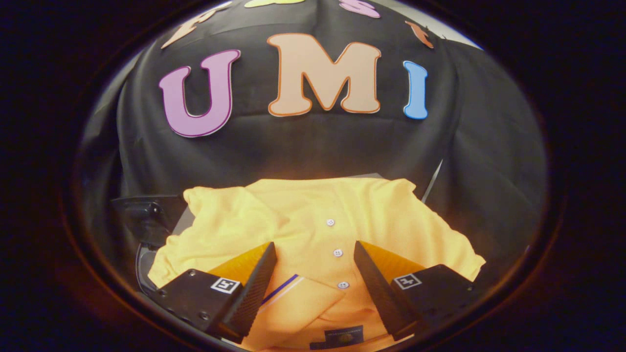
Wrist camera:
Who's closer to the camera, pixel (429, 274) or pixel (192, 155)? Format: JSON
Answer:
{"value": "pixel (429, 274)"}
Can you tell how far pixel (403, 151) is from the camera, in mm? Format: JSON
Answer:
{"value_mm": 565}
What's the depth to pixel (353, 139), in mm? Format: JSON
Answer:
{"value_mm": 487}
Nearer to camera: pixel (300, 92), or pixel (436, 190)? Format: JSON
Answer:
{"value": "pixel (300, 92)"}
